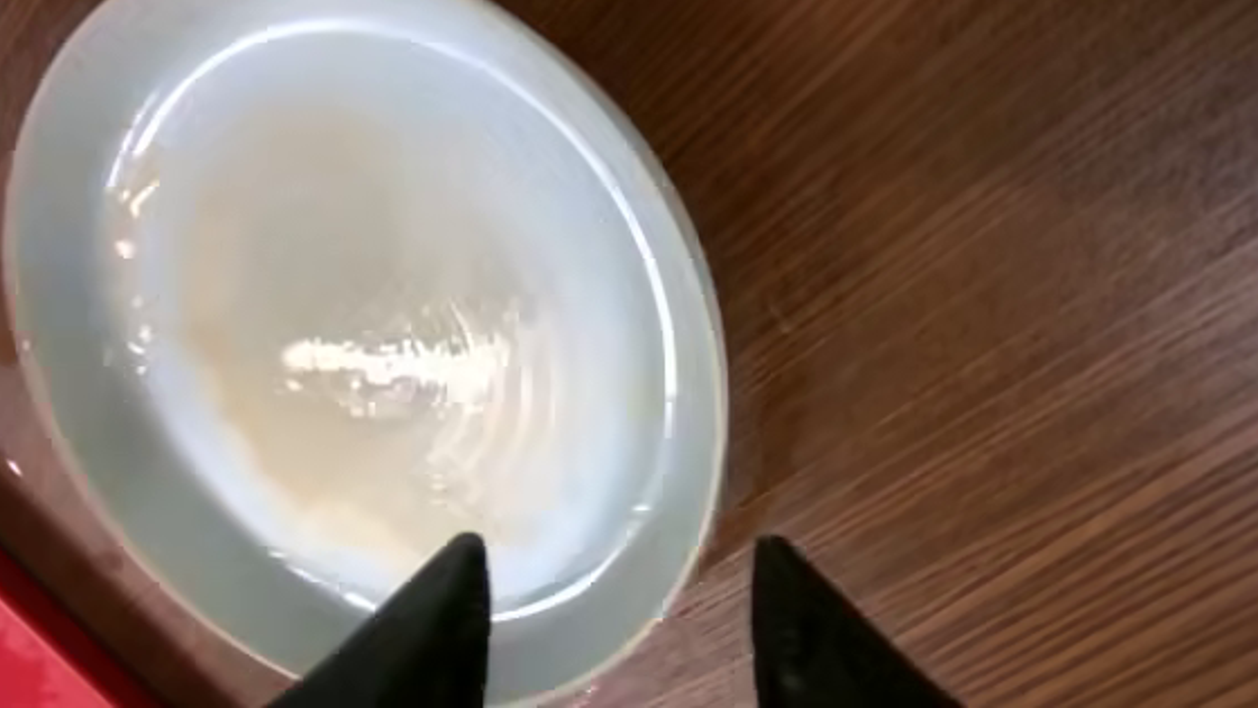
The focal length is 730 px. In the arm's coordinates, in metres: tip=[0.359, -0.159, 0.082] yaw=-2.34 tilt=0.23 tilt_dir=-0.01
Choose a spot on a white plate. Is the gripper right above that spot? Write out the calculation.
White plate: at (369, 327)
Going straight down, the gripper lands at: (672, 374)
Gap right in the image ≈ -0.078 m
Gap up in the image ≈ 0.004 m
Image right, in the arm's axes = (cos(yaw), sin(yaw)) = (cos(-2.34), sin(-2.34)) = (-0.696, -0.718)
Image up, in the arm's axes = (-sin(yaw), cos(yaw)) = (0.718, -0.696)
Move = gap right × image right + gap up × image up = -0.078 × (-0.696, -0.718) + 0.004 × (0.718, -0.696) = (0.057, 0.053) m
Target = tip + move = (0.359, -0.159) + (0.057, 0.053) = (0.416, -0.106) m
Distance to move = √(0.057² + 0.053²) = 0.078 m
Lined up (within 0.02 m)? 0.078 ≥ 0.02, so no
